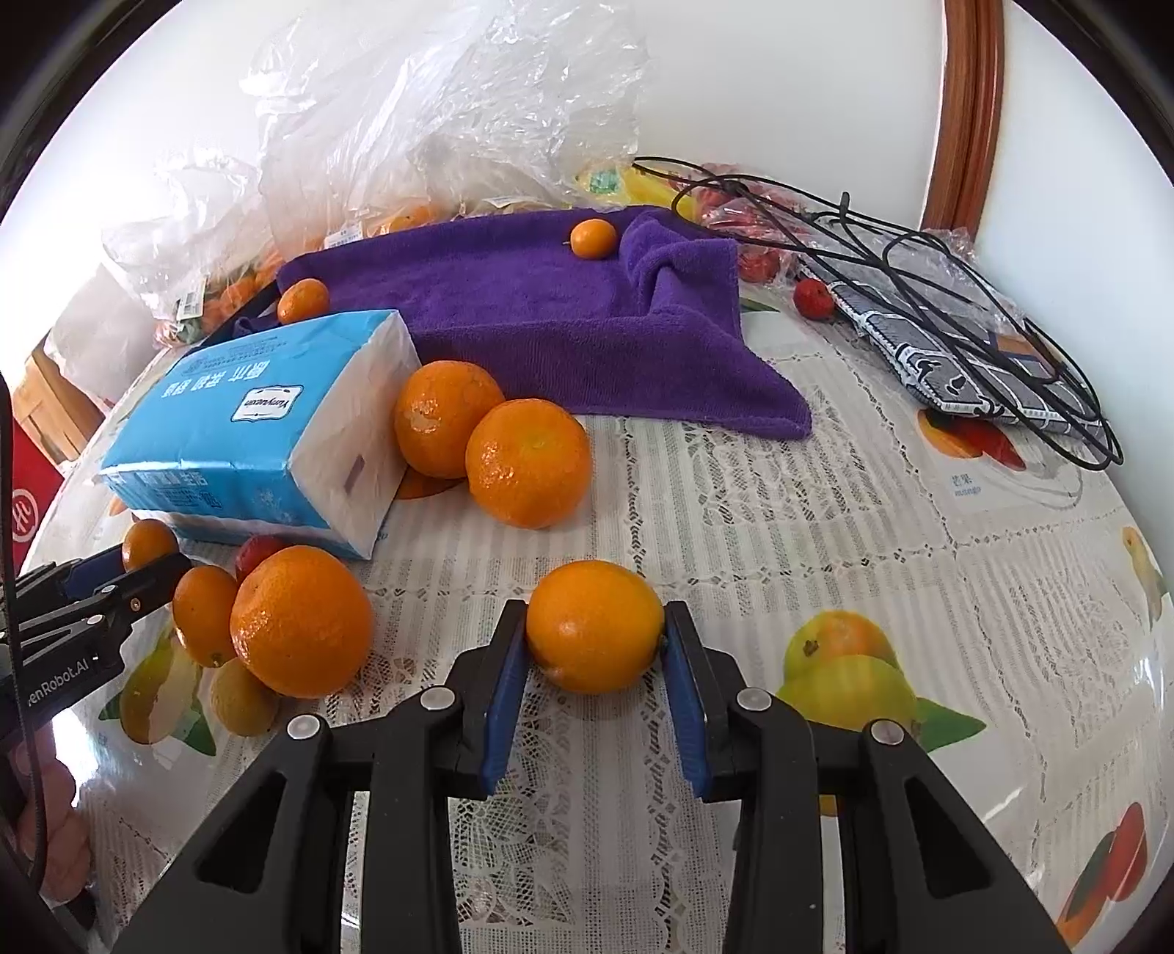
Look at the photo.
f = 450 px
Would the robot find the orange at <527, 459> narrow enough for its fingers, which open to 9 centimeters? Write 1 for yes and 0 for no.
1

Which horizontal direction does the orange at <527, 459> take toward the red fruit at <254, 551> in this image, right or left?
Left

